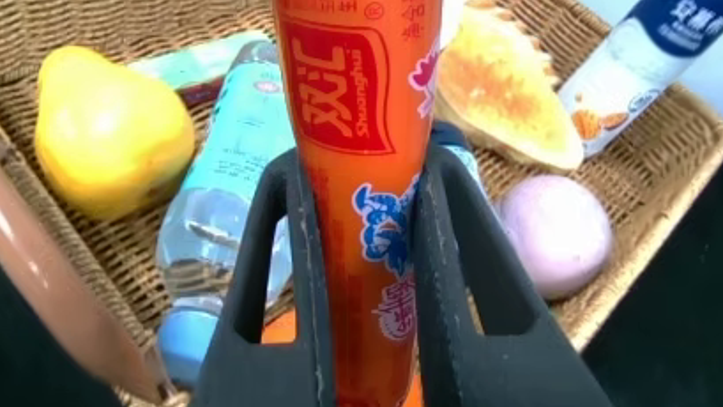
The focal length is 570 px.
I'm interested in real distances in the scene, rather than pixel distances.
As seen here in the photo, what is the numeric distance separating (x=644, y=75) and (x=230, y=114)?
0.255 meters

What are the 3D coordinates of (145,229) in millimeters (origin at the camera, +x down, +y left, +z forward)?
(13, 107, 273)

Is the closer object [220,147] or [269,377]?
[269,377]

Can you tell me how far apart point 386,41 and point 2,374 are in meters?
0.226

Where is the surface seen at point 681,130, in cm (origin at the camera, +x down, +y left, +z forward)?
(-5.3, -22.5, 42.2)

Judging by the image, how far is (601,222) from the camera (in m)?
0.317

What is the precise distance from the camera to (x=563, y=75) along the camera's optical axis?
455mm

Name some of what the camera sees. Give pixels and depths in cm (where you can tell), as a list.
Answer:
- water bottle (220,168)
- yellow fruit (110,131): 22.1 cm
- orange sausage (349,76): 9.1 cm

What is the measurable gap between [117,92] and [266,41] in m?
0.097

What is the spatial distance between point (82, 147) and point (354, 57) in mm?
170

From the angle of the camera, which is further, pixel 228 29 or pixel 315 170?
pixel 228 29

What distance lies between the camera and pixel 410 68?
3.66 inches

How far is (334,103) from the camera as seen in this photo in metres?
0.095

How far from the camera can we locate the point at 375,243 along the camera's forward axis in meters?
0.112

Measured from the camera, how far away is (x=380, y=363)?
0.133m

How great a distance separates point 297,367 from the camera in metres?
0.080

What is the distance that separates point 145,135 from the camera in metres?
0.227

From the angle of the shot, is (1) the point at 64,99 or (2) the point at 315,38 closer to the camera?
(2) the point at 315,38
